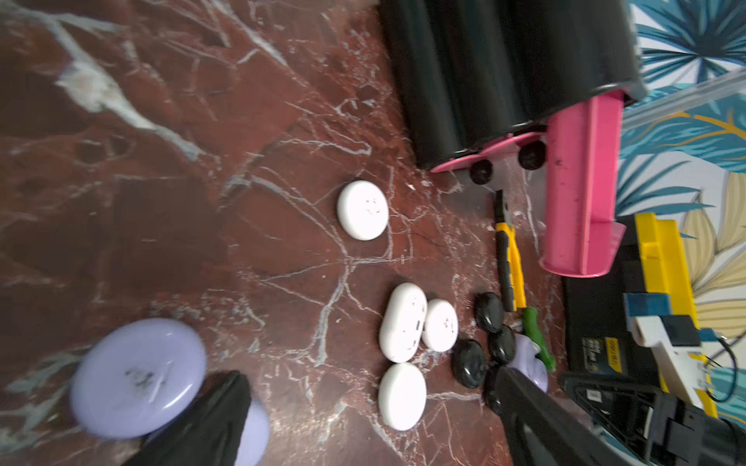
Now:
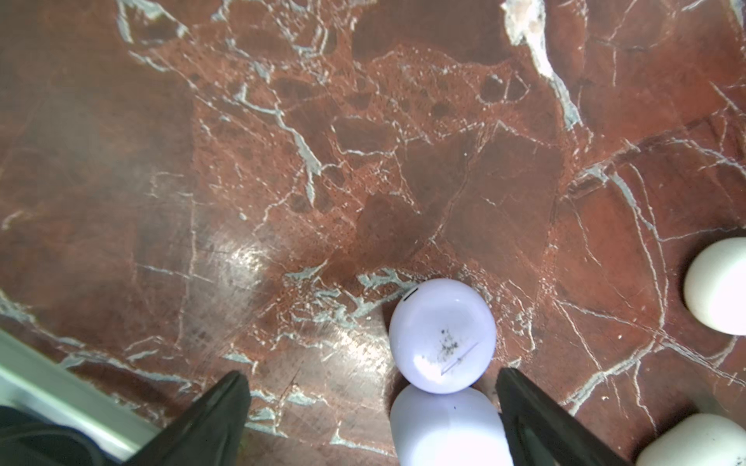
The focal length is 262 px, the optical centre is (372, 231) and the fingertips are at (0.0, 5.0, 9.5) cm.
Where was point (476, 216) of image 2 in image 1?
[139, 257]
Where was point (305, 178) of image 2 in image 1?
out of view
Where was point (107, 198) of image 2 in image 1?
out of view
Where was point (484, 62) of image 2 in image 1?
[66, 132]
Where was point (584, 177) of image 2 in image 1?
[230, 188]
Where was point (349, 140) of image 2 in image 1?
out of view
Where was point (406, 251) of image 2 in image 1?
[68, 327]
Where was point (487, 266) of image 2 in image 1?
[178, 290]
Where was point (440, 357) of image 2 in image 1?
[138, 394]
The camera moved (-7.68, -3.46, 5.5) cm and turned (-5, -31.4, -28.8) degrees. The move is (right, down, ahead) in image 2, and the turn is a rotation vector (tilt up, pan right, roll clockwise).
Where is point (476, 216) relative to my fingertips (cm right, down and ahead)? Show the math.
Match in image 1: (139, 257)
Lens distortion: small
Corrected for the turn = (139, 257) rotated by (5, 31.4, 28.8) degrees = (336, 173)
Disparity in x = 336 − 476 = -140 px
Pixels from centre = 336 − 372 = -36 px
Depth = (focal length × move right − pixels from centre × move ahead) / disparity = (262 × (-7.68) − (-36) × 5.5) / (-140) = (-2012.16 − (-198)) / (-140) = -1814.16 / (-140) = 13.0 cm
Right of the camera = (x − centre x) × depth / focal length = (476 − 372) × 13.0 / 262 = 5.2 cm
Down from the camera = (y − centre y) × depth / focal length = (216 − 231) × 13.0 / 262 = -0.7 cm
From the fingertips = (right, down, depth) − fingertips = (5.2, -0.7, 13.0) − (0.0, 5.0, 9.5) = (5.2, -5.7, 3.5) cm
Would the fingertips close on that exact spot? no
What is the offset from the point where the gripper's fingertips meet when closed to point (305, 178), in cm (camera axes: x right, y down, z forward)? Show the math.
Match in image 1: out of view, so can't triangulate
Depth ≈ 11.7 cm
Right of the camera = (x − centre x) × depth / focal length = (305 − 372) × 11.7 / 262 = -3.0 cm
Down from the camera = (y − centre y) × depth / focal length = (178 − 231) × 11.7 / 262 = -2.4 cm
From the fingertips = (right, down, depth) − fingertips = (-3.0, -2.4, 11.7) − (0.0, 5.0, 9.5) = (-3.0, -7.4, 2.2) cm
Would the fingertips close on that exact spot? no
